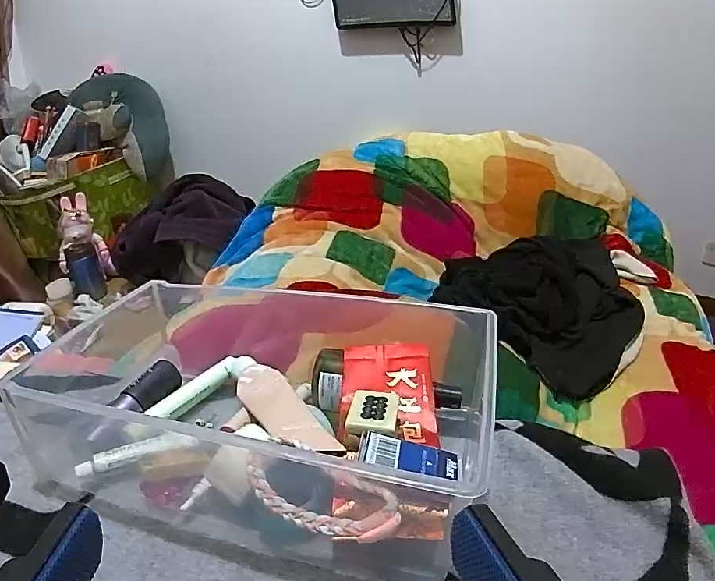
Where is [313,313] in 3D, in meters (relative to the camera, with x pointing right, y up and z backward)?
(-0.029, -0.016, -0.325)

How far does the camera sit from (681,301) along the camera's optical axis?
663 millimetres

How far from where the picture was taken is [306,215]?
0.837 metres

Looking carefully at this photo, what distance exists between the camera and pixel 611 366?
1.754ft

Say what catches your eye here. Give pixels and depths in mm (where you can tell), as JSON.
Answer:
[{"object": "clear plastic bin", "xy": [470, 412]}, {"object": "pink braided cord", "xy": [316, 522]}, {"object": "red packet", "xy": [396, 385], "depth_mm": 278}]

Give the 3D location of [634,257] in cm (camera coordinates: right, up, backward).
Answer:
(48.8, 7.9, -74.9)

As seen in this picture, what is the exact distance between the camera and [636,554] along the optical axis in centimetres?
19.5

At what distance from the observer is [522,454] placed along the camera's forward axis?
10.35 inches

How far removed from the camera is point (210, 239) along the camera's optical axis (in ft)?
3.177

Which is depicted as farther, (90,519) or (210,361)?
(210,361)

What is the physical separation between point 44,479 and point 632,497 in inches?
14.24

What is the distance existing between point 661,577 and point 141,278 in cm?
107.6

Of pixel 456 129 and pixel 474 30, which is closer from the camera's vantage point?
pixel 474 30

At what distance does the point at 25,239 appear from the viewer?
1659 millimetres

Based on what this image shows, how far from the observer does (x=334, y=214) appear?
0.830m

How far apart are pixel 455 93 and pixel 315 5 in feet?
1.886

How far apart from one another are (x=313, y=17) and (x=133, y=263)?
3.722 feet

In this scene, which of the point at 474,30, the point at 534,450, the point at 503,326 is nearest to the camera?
the point at 534,450
